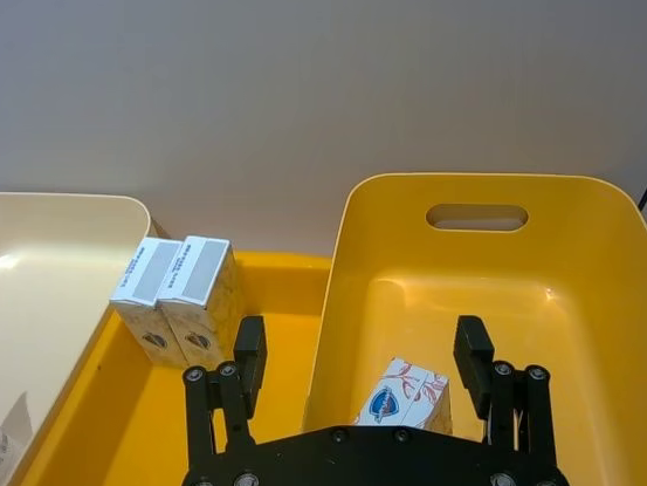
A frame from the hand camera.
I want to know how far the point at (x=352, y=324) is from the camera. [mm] I'd estimate 369 mm.
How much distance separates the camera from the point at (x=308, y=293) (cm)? Its depth is about 39.0 cm.
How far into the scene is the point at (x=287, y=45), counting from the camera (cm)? Its depth is about 29.9 cm.
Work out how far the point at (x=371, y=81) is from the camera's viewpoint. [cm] About 30.7 cm.
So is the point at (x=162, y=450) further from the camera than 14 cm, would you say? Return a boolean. True
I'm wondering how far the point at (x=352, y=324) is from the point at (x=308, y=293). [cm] approx 4.8 cm
